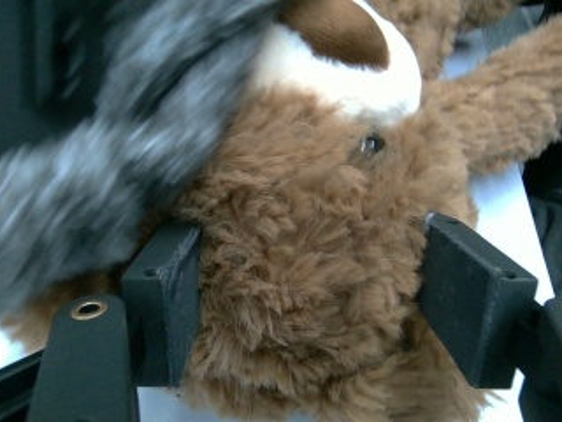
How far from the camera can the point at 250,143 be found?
0.083m

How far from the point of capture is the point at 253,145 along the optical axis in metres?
0.083

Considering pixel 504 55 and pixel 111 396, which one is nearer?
pixel 111 396

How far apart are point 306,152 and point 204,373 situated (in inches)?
2.26

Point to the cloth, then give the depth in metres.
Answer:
[36, 167], 0.075 metres

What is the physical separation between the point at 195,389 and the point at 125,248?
0.041 metres

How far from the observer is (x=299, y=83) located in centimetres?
8.8

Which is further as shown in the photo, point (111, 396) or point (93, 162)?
point (93, 162)

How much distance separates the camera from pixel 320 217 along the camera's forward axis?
3.25 inches

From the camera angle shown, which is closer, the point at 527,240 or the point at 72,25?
the point at 72,25

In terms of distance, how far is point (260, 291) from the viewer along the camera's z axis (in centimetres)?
8.3

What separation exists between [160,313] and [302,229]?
0.110 feet

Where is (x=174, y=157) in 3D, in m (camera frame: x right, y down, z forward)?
(-0.024, -0.012, 0.085)

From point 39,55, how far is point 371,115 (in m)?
0.071

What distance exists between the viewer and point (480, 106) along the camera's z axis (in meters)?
0.147

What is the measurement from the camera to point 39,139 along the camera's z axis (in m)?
0.076

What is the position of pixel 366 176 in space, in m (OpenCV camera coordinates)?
(0.019, -0.008, 0.087)

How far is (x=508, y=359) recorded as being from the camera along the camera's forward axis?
7.1 cm
